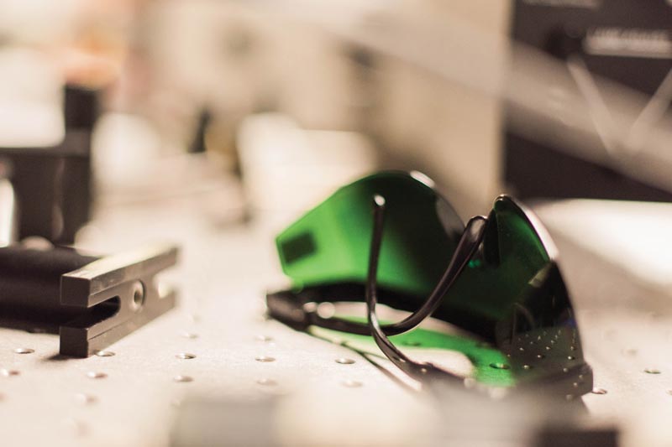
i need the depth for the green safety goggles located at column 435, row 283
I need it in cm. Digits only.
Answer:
40.6
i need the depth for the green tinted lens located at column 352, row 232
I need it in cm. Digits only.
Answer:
42.6
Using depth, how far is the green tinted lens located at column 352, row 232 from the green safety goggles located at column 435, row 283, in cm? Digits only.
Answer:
4.5
